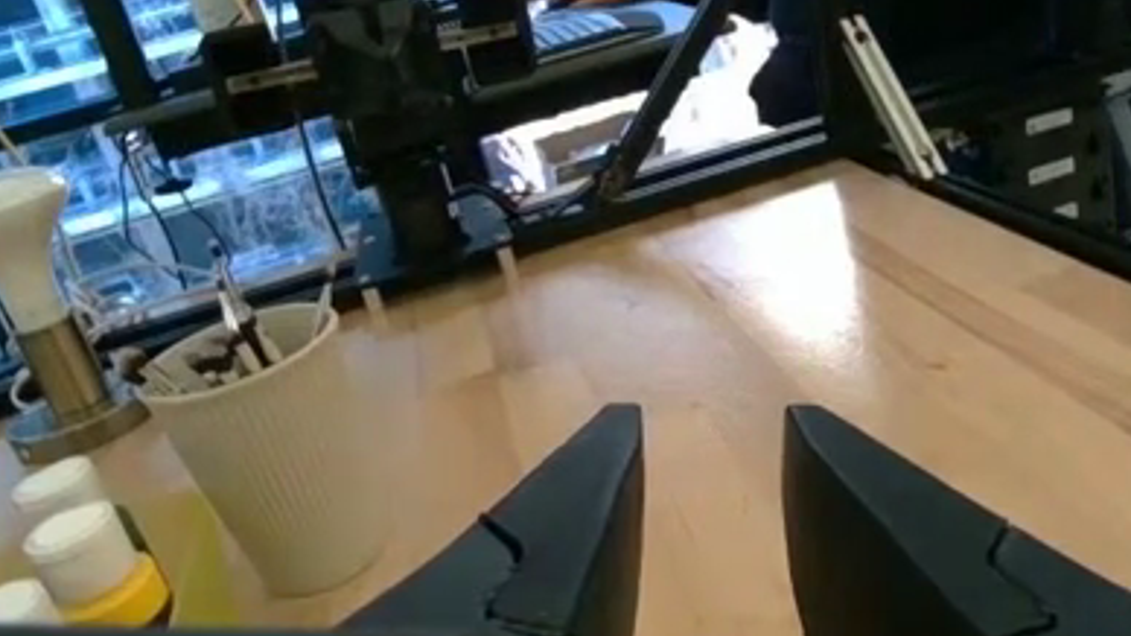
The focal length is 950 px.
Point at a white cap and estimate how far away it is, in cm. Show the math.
Location: (77, 547)
Edge pixels: (61, 515), (102, 592)
Size in the image = √((102 − 61)² + (592 − 515)²) = 87 px
True size ≈ 2.8 cm
Depth = focal length × true size / size in the image = 950 × 2.8 / 87 = 30.6 cm
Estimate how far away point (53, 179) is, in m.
0.608
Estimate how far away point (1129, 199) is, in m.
0.885
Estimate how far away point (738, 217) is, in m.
0.730
